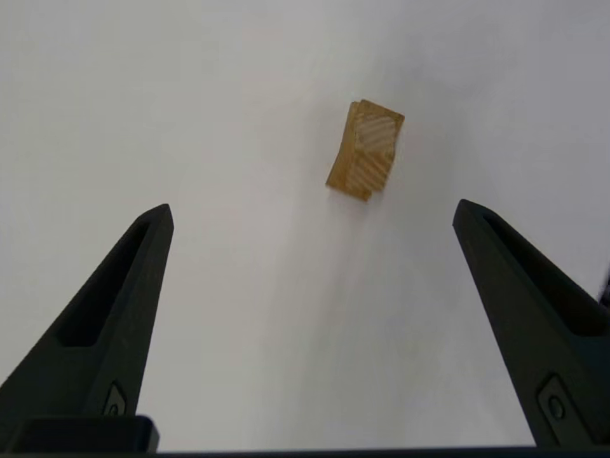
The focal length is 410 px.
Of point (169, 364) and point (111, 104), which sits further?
point (169, 364)

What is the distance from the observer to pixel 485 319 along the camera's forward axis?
1.061ft

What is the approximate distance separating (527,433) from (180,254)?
12.59 inches

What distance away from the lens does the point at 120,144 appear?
321mm

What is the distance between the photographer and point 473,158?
304 millimetres

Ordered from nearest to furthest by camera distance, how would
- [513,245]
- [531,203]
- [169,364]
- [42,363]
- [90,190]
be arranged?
[42,363] < [513,245] < [531,203] < [90,190] < [169,364]

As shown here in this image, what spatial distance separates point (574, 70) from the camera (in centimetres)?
28.9

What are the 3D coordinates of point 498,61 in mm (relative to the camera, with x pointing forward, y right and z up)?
(291, 134, 117)

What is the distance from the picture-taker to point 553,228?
308 mm

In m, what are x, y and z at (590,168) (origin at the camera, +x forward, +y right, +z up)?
(0.299, 0.203, 0.043)

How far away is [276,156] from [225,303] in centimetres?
12.8

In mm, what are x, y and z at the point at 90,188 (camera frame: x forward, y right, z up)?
(329, -177, 33)

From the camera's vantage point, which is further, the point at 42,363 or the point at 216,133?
the point at 216,133

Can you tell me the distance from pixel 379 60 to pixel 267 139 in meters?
0.098

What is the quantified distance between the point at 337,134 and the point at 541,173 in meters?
0.150

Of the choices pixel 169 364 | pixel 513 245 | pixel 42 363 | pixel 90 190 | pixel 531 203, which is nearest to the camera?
pixel 42 363

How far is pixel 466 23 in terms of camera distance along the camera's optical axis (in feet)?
0.946

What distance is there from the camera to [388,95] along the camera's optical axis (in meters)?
0.300

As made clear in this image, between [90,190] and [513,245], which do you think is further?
[90,190]

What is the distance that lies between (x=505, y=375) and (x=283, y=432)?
0.628 feet

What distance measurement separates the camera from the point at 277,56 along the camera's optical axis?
30.1 centimetres

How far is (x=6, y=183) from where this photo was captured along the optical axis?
334mm

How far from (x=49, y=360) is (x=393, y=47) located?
292mm
